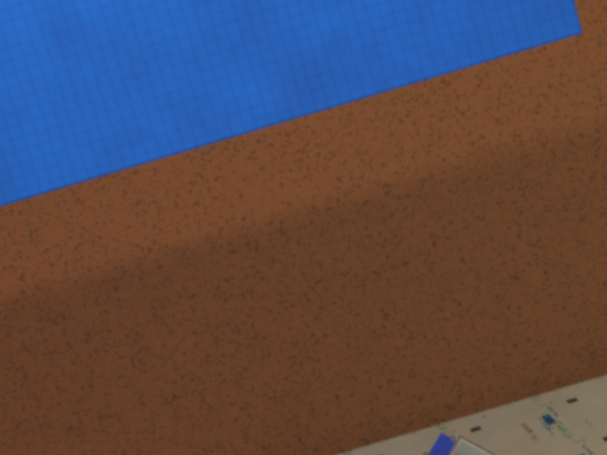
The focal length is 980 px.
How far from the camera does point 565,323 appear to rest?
1771 millimetres

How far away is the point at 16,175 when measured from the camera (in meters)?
0.769

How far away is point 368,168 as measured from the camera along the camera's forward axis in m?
1.706

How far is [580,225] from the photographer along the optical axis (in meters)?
1.744

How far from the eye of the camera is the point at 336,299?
1740 mm

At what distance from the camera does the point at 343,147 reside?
1.698m

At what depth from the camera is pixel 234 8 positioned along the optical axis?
2.487 feet

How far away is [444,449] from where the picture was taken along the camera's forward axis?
0.464 meters
